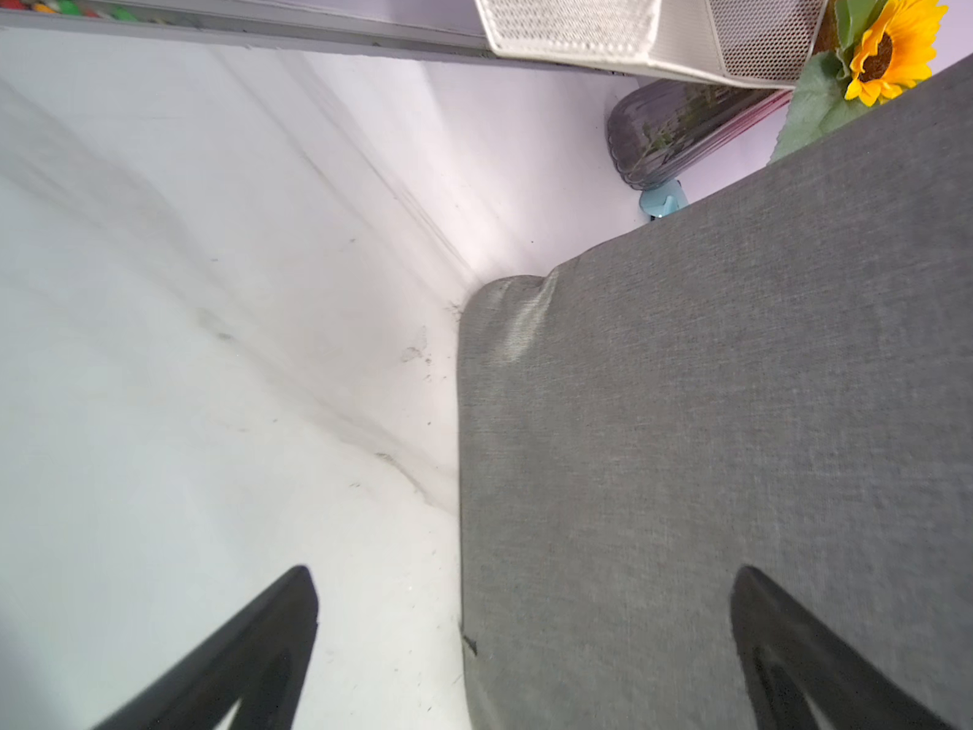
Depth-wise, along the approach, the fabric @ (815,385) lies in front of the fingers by 5.2 centimetres.
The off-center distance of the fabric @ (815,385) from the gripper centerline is 9.1 centimetres to the right.
